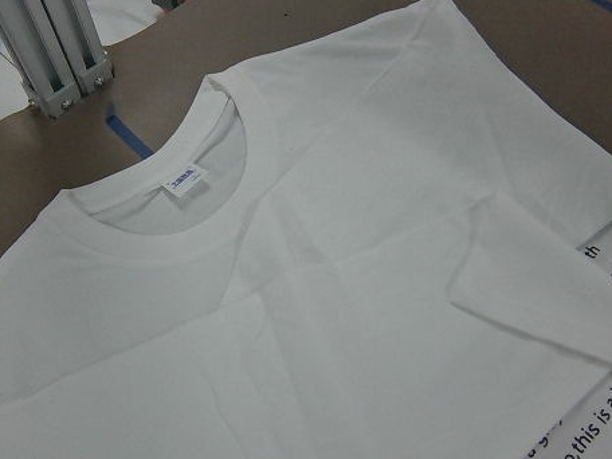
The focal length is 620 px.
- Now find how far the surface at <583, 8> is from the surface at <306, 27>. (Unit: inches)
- About 9.9 inches, straight-line.
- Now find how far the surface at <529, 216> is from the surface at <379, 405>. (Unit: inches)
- About 7.2 inches, straight-line.
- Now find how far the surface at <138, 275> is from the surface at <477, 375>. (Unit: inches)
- About 9.3 inches, straight-line.
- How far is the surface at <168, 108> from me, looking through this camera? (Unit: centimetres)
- It's 50.9 centimetres away.
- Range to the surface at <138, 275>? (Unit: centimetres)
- Its depth is about 43.6 centimetres.
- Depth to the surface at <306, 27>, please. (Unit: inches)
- The depth is 21.9 inches.
